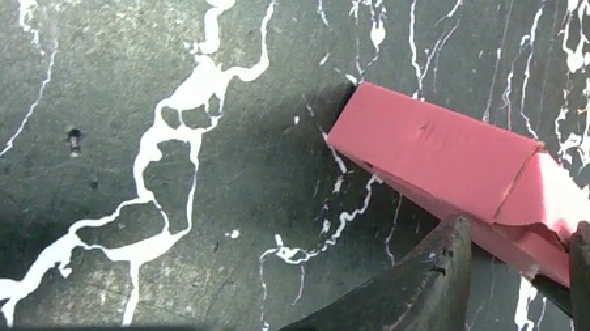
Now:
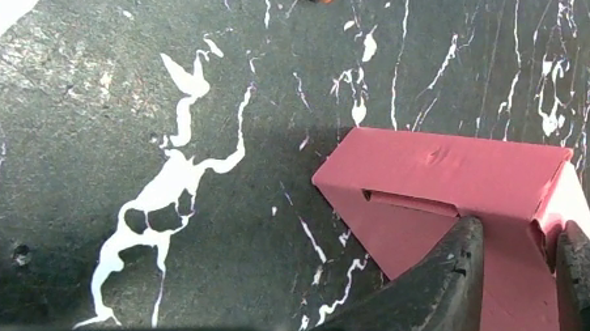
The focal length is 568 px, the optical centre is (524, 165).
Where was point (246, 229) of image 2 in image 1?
[271, 134]
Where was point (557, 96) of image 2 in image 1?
[584, 33]
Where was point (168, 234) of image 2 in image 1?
[199, 132]
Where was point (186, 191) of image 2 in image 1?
[215, 95]
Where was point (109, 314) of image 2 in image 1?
[149, 197]
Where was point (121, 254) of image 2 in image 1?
[158, 146]
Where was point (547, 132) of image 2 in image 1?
[572, 69]
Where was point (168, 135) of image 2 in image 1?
[197, 42]
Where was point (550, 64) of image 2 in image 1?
[576, 1]
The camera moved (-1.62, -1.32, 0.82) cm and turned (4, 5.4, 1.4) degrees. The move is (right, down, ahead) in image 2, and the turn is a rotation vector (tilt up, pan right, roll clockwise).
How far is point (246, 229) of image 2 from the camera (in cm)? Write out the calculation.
Match in image 1: (271, 134)
Lens distortion: small
Corrected for the turn = (271, 134) rotated by (-4, -5.4, -1.4) degrees = (204, 180)
Shift in y = 180 - 229 = -49 px
Pixels from centre = 180 - 165 = 15 px
Depth = (focal length · move down - pixels from centre · move ahead) / shift = (568 · (-1.32) - 15 · 0.82) / (-49) = (-749.76 - 12.3) / (-49) = -762.06 / (-49) = 15.6 cm
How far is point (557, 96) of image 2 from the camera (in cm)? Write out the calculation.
Match in image 1: (584, 33)
Lens distortion: small
Corrected for the turn = (584, 33) rotated by (-4, -5.4, -1.4) degrees = (527, 74)
Shift in x = 527 - 557 = -30 px
Pixels from centre = 527 - 524 = 3 px
Depth = (focal length · move right - pixels from centre · move ahead) / shift = (568 · (-1.62) - 3 · 0.82) / (-30) = (-920.16 - 2.46) / (-30) = -922.62 / (-30) = 30.8 cm
